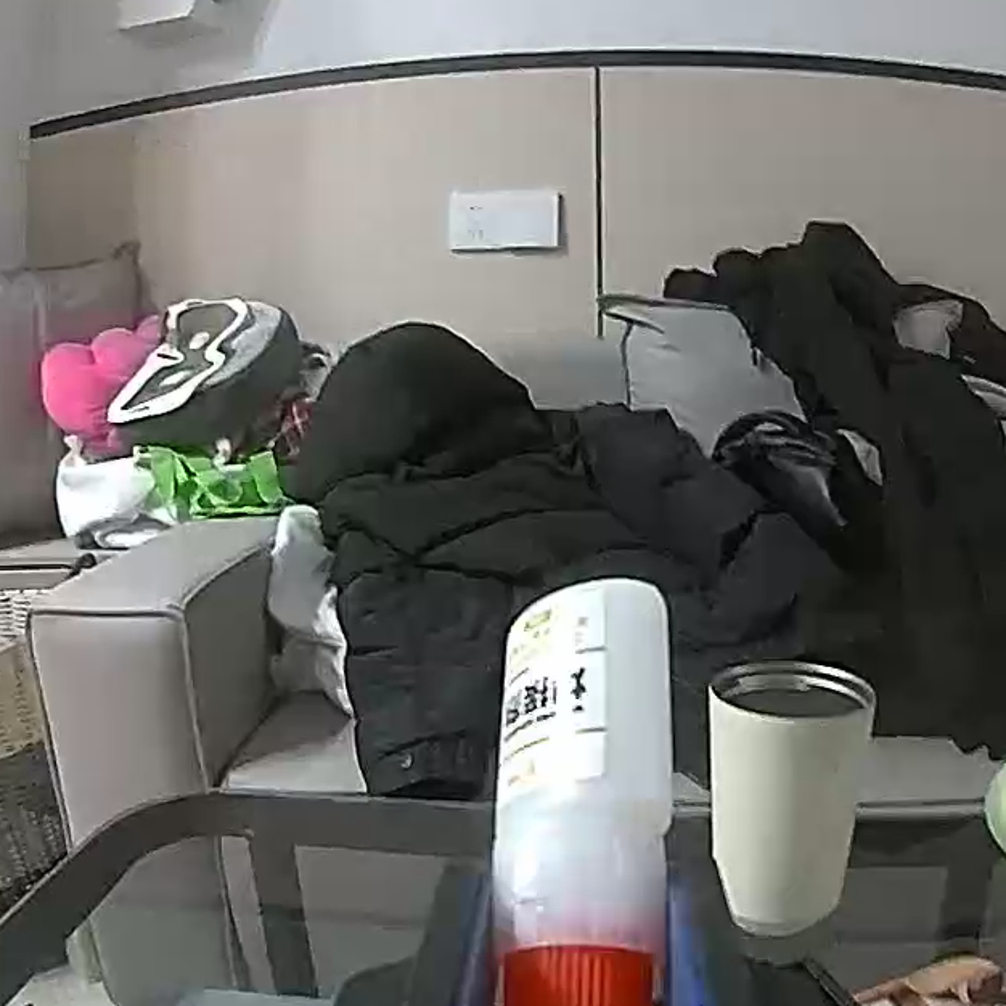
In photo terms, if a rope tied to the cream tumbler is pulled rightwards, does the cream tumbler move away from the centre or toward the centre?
Away from the centre.

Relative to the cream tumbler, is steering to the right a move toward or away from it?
Toward.

